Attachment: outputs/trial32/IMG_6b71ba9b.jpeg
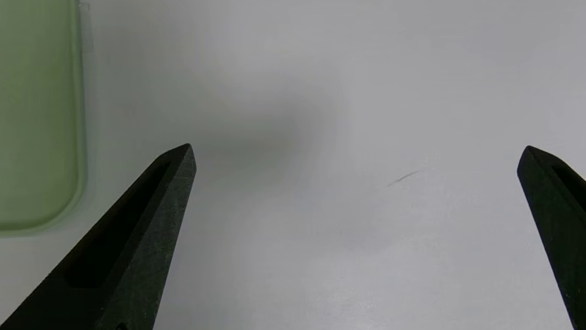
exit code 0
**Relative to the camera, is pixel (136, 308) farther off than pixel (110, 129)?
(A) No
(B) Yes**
(A) No

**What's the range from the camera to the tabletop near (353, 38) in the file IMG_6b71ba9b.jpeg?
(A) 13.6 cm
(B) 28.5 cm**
(B) 28.5 cm

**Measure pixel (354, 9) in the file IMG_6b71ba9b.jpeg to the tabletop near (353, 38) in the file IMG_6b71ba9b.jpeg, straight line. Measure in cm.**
2.0 cm

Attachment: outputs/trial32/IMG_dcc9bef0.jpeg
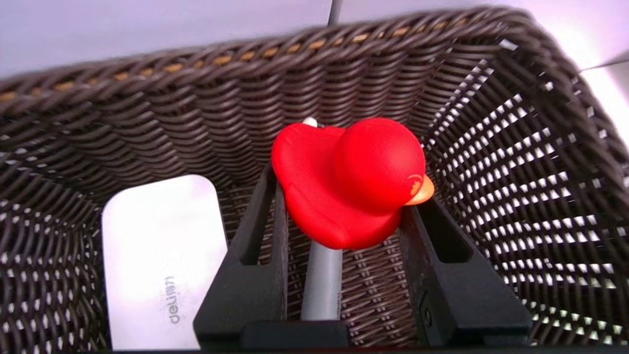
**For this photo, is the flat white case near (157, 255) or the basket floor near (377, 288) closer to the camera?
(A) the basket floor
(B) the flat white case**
(B) the flat white case

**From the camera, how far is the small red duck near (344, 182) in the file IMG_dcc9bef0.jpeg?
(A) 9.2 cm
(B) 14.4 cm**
(A) 9.2 cm

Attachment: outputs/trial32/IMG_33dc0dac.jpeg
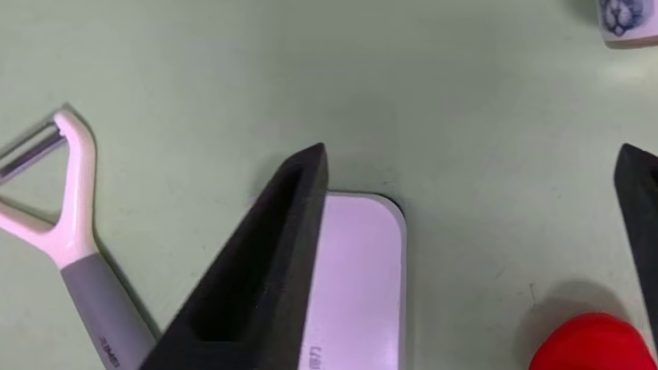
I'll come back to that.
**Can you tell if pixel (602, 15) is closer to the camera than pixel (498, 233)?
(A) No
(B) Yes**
(B) Yes

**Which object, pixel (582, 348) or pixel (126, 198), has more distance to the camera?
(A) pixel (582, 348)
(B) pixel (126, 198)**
(B) pixel (126, 198)

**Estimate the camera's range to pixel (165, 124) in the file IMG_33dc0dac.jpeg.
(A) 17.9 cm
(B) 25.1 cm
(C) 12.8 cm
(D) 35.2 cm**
(B) 25.1 cm

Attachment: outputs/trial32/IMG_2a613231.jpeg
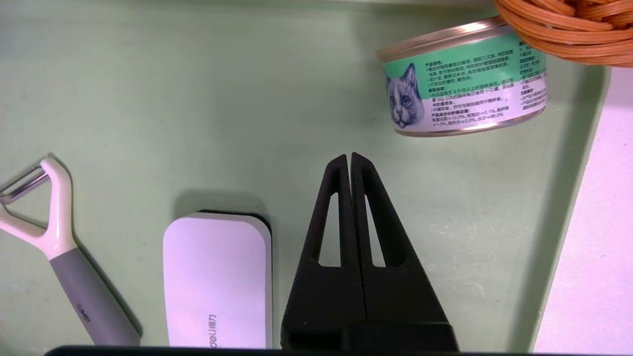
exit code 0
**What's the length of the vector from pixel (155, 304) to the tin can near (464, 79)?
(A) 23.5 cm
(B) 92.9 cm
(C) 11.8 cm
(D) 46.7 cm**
(A) 23.5 cm

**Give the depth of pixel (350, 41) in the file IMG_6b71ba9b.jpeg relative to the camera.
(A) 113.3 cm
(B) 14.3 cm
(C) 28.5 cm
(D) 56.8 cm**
(C) 28.5 cm

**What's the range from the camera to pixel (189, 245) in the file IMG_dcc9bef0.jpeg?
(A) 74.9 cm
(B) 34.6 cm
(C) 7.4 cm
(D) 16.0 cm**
(D) 16.0 cm

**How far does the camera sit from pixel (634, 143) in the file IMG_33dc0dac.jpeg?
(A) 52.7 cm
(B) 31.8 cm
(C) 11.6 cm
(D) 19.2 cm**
(D) 19.2 cm

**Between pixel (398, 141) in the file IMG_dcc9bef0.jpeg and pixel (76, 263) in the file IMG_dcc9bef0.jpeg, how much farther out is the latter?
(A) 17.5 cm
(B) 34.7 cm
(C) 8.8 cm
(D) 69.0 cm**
(C) 8.8 cm

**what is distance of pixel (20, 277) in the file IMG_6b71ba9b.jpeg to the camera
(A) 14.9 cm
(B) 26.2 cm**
(B) 26.2 cm

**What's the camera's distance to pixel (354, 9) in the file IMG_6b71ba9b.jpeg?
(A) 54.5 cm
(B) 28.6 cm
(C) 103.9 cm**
(B) 28.6 cm

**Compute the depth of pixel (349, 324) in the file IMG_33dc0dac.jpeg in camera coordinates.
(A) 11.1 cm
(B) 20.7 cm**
(B) 20.7 cm

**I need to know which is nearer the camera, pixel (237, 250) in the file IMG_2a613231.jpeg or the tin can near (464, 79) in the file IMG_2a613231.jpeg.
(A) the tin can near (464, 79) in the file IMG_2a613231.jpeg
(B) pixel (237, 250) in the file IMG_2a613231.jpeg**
(A) the tin can near (464, 79) in the file IMG_2a613231.jpeg

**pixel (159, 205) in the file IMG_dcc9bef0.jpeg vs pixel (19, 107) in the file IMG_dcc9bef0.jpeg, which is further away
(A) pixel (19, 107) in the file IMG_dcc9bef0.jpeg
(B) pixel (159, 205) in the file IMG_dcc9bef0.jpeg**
(B) pixel (159, 205) in the file IMG_dcc9bef0.jpeg

